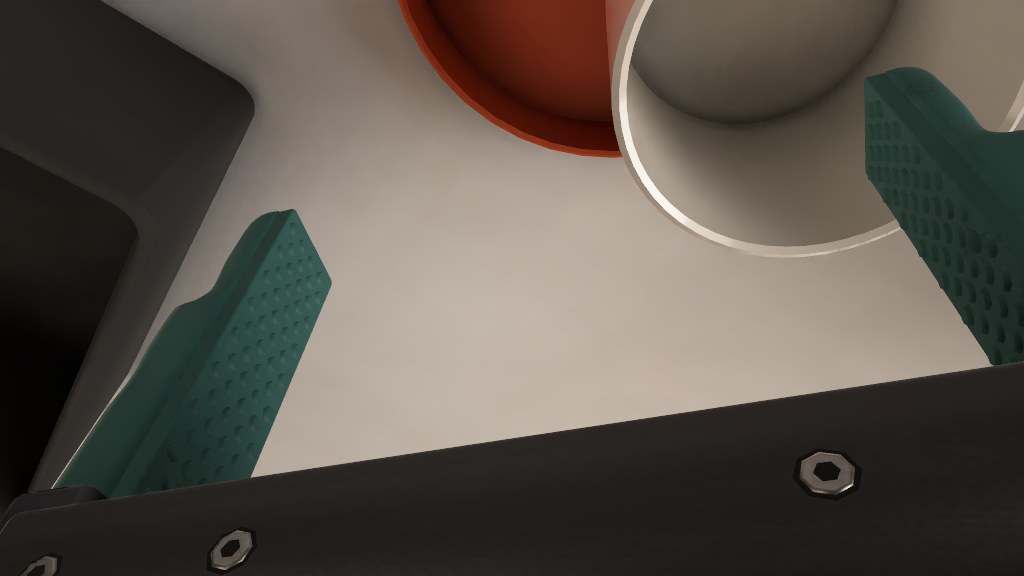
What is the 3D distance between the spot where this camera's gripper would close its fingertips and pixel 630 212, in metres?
0.224

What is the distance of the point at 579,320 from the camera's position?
1.350 ft

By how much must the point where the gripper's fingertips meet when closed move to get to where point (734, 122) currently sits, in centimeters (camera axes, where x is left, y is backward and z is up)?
(-7.6, -14.6, 4.5)

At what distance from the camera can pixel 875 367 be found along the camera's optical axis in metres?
0.419

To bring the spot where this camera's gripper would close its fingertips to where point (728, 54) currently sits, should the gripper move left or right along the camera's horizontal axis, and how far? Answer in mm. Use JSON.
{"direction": "right", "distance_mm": 69}

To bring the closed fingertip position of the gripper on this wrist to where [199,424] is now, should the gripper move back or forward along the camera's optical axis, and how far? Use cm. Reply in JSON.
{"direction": "back", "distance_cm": 3.7}

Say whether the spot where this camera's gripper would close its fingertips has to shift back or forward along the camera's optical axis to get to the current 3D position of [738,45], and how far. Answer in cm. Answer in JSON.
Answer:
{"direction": "forward", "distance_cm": 12.8}

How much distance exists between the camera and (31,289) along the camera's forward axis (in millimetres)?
410

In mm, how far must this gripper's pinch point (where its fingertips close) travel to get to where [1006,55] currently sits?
139

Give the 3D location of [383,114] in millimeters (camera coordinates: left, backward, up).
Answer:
(59, -347, 79)

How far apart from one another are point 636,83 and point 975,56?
105 mm

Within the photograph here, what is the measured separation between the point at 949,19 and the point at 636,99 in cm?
9.7

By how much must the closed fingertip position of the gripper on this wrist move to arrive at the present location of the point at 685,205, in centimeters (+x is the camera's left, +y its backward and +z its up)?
(-4.2, -8.1, 0.6)

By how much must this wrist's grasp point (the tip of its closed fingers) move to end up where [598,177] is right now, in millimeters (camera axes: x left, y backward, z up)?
(-30, -208, 33)

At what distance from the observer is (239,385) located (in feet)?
0.413

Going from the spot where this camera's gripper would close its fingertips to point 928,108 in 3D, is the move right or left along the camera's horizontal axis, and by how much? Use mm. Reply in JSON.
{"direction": "right", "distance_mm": 54}

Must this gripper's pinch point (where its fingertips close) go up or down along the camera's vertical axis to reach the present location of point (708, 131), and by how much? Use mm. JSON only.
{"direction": "up", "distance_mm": 40}

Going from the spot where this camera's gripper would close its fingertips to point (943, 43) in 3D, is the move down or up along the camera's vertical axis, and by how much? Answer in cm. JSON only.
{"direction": "up", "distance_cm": 5.7}

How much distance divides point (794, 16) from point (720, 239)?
0.328ft

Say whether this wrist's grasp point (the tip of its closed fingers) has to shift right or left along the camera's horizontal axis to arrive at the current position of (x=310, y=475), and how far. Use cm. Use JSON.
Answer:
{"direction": "left", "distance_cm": 3.0}
